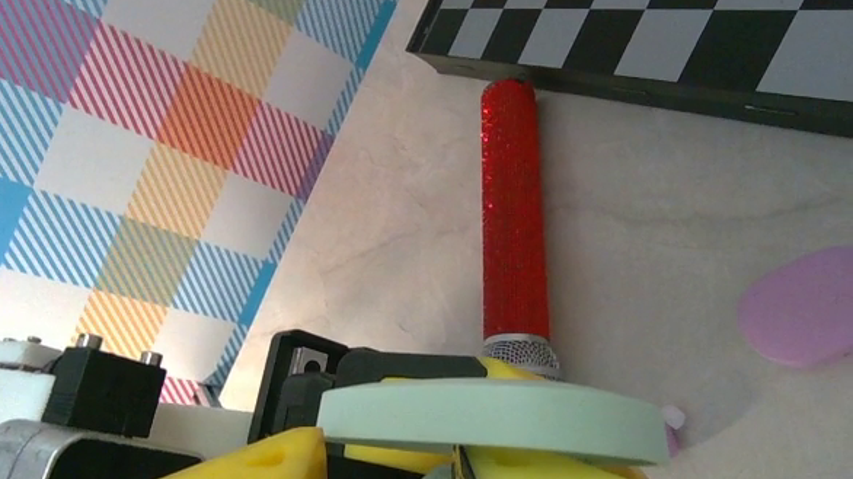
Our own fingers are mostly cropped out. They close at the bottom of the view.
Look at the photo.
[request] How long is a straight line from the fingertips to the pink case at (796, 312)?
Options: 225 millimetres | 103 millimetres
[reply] 225 millimetres
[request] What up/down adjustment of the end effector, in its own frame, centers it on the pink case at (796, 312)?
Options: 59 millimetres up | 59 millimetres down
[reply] 59 millimetres down
